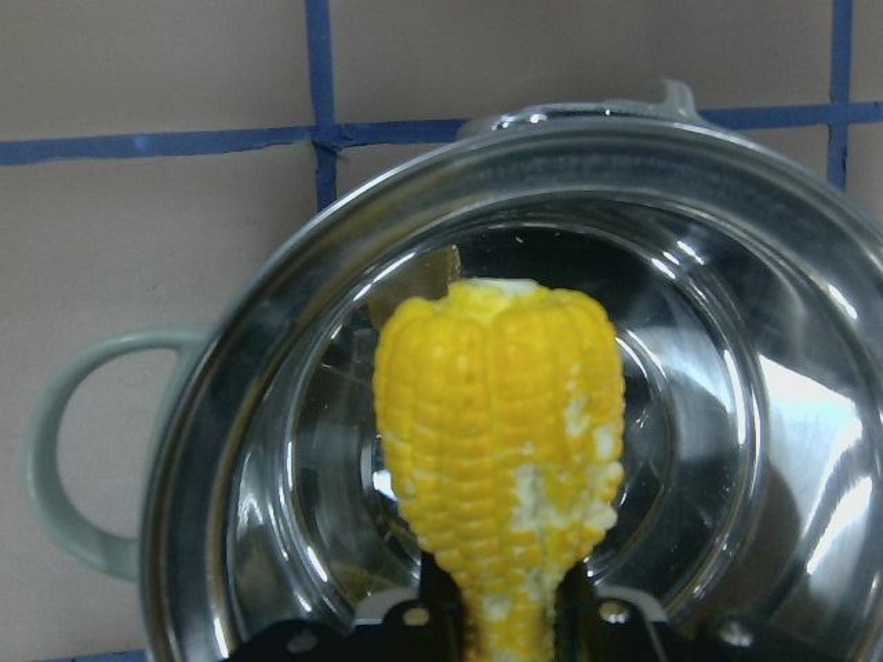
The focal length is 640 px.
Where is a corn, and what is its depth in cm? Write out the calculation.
Pixel: (498, 375)
Edge pixels: (389, 470), (621, 470)
Span in pixels = 621 − 389 = 232 px
Physical span ≈ 4.5 cm
Distance from the camera = focal length × physical span / span in pixels = 640 × 4.5 / 232 = 12.4 cm
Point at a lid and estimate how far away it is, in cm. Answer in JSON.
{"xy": [679, 255], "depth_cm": 23.7}
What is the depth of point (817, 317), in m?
0.209
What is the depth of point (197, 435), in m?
0.166
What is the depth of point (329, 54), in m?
0.276
